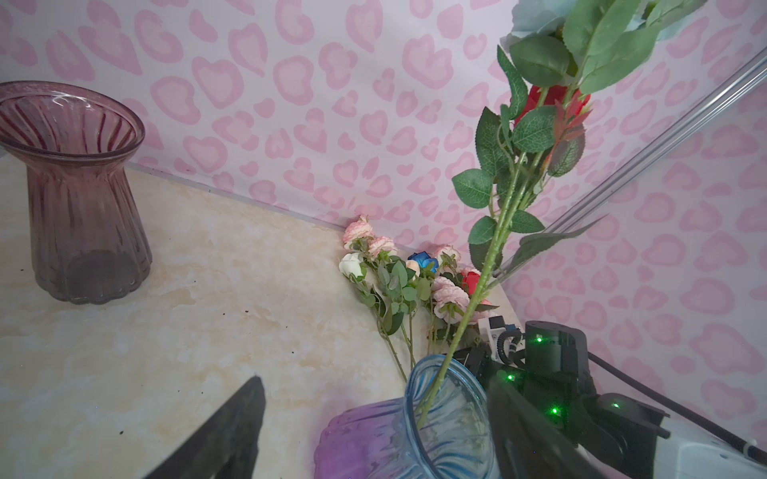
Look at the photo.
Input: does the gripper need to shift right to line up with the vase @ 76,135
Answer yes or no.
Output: No
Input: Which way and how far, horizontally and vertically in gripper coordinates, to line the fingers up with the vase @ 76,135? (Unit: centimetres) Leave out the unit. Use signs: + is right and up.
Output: (-28, 6)
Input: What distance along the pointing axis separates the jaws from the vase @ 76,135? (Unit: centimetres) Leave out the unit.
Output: 21
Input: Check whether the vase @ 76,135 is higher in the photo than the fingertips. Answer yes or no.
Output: Yes
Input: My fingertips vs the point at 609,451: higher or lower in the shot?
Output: Higher
